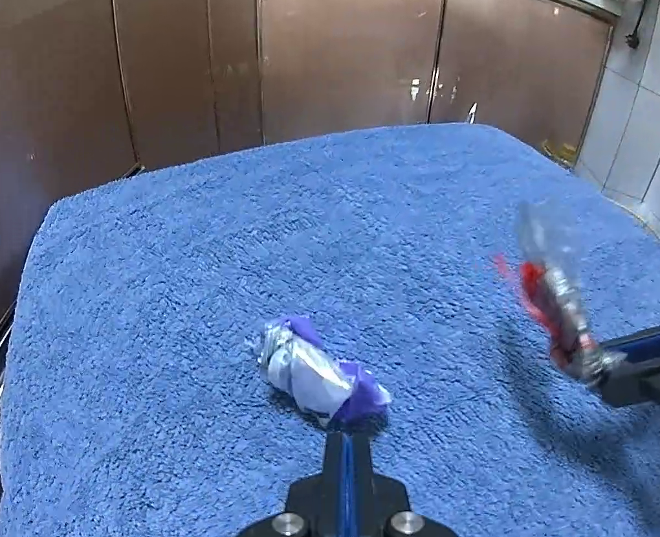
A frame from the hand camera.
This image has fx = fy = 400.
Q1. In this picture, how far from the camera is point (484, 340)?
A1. Maybe 0.223 m.

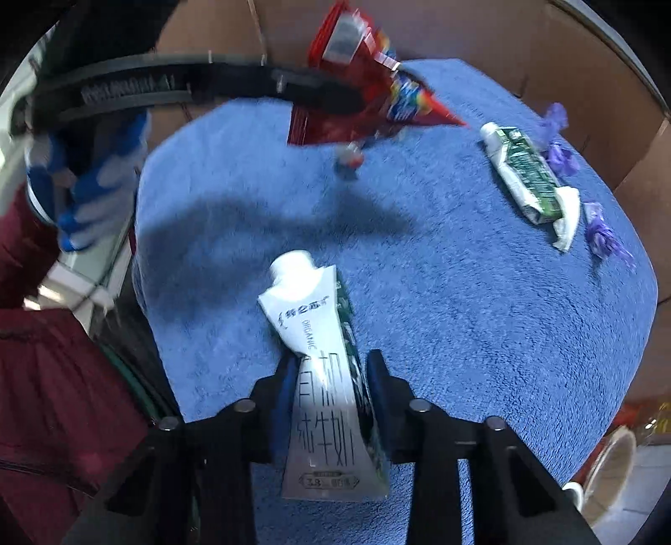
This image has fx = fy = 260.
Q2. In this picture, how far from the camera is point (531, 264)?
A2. Maybe 0.154 m.

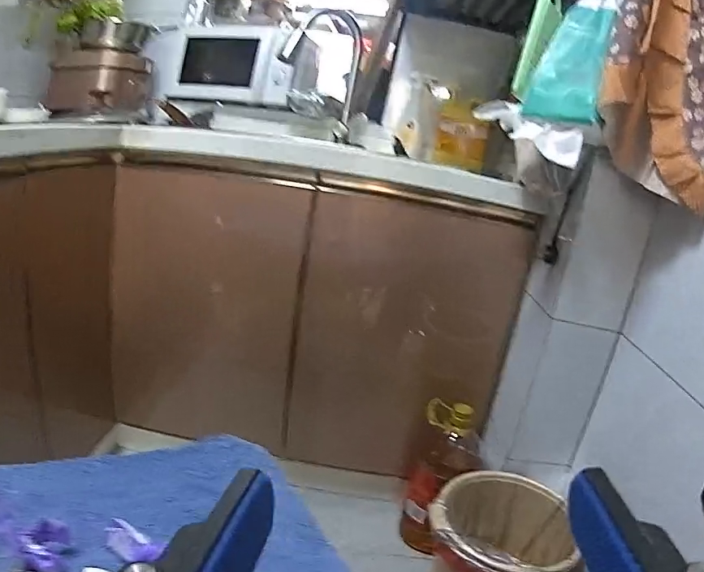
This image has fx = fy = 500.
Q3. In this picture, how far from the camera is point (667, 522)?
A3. Maybe 0.550 m.

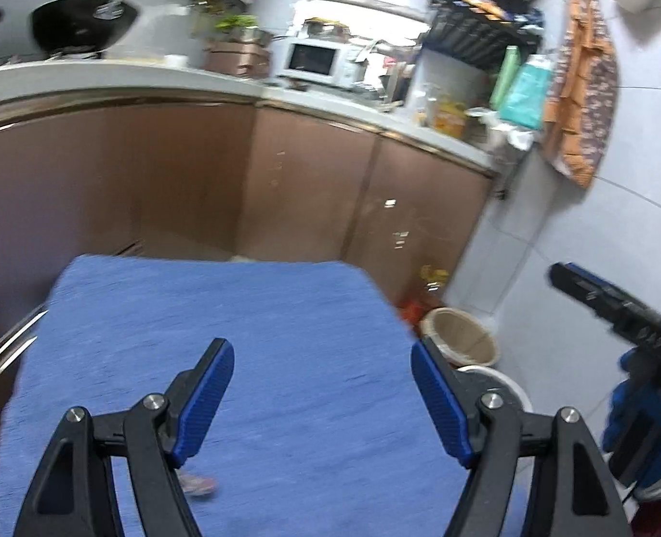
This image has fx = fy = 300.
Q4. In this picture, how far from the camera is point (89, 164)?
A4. Maybe 0.361 m.

